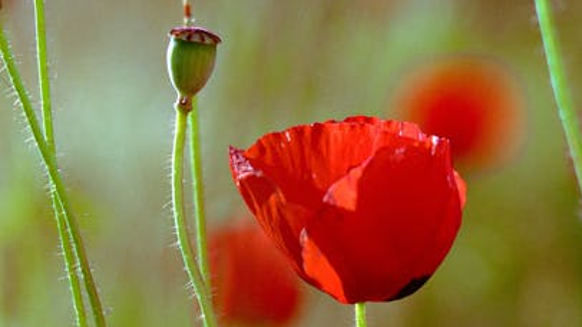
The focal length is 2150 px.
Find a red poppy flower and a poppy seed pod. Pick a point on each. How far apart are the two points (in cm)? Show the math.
Red poppy flower: pixel (356, 202), depth ≈ 47.7 cm
Poppy seed pod: pixel (191, 59), depth ≈ 46.9 cm
Difference in the image plane ≈ 4.7 cm
Depth difference = 47.7 - 46.9 = 0.8 cm
Distance = √(difference in the image plane² + depth difference²) = √(4.7² + 0.8²) = 4.8 cm
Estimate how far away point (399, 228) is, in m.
0.482
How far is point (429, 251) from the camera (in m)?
0.486
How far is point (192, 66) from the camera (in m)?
0.469
